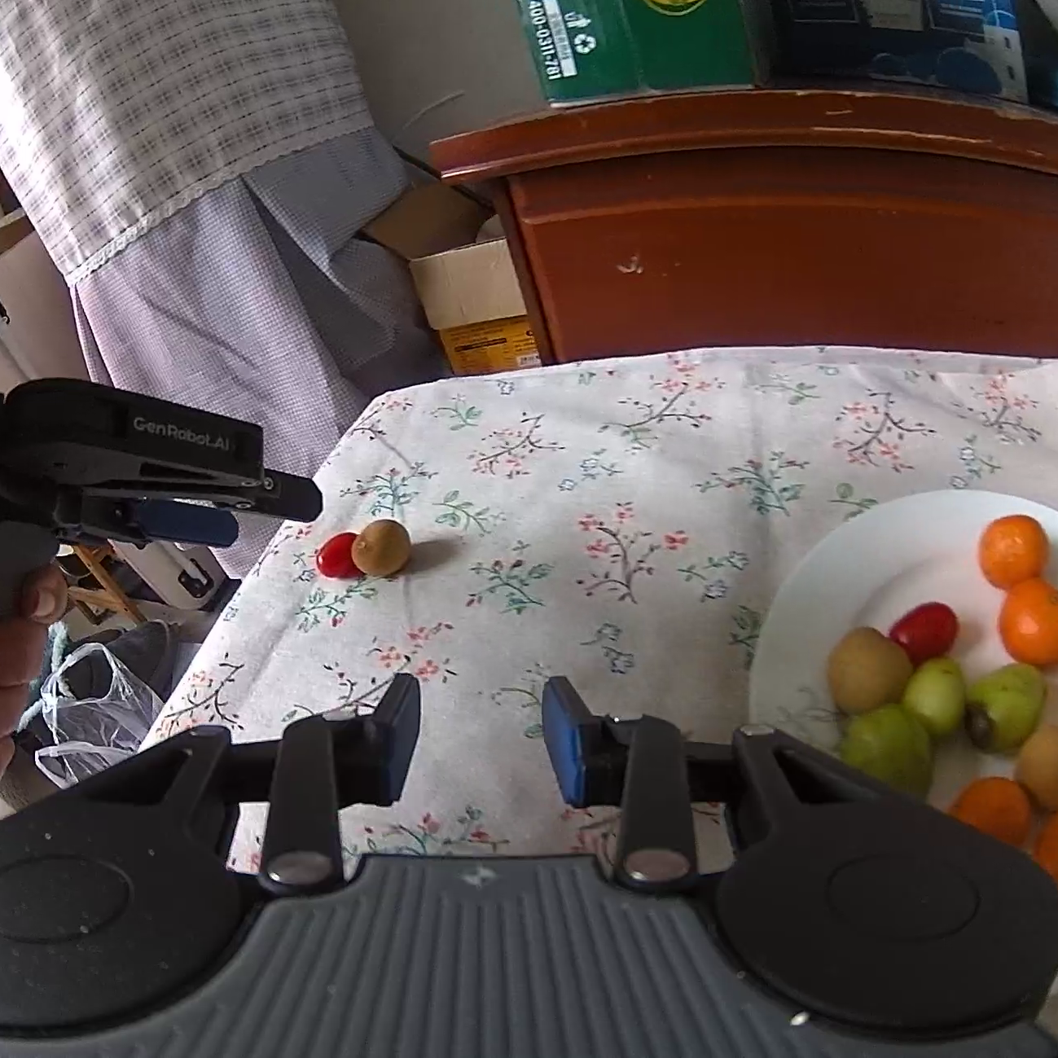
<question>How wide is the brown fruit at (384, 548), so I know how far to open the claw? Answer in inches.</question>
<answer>around 1.2 in</answer>
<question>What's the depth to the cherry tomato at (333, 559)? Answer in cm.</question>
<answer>around 29.9 cm</answer>
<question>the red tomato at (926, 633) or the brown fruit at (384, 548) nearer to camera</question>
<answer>the red tomato</answer>
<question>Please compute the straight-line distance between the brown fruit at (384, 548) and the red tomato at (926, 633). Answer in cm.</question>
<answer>around 23.2 cm</answer>
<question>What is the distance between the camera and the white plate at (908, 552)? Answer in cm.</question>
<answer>around 19.9 cm</answer>
